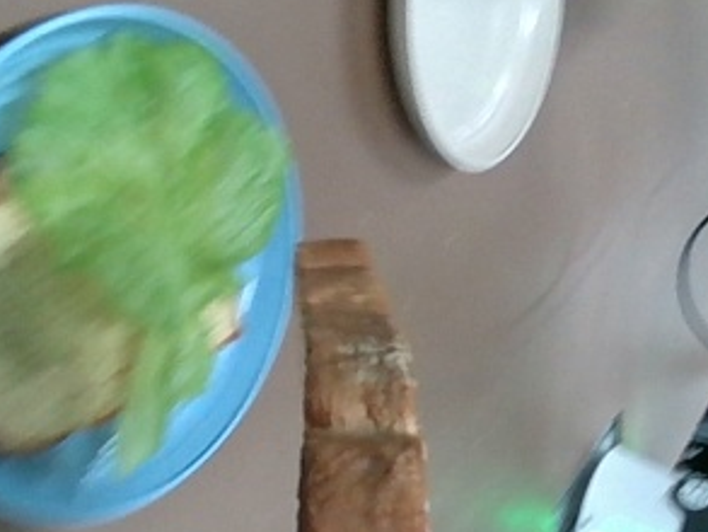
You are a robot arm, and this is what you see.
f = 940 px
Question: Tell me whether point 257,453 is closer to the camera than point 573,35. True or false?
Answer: True

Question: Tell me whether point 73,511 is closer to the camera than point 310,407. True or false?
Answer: False

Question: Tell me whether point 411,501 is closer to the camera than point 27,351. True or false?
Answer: True

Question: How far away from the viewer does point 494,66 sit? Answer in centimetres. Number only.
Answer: 59.8

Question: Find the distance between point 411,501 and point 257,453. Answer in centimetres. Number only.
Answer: 39.4

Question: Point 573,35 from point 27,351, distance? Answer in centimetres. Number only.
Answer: 51.4

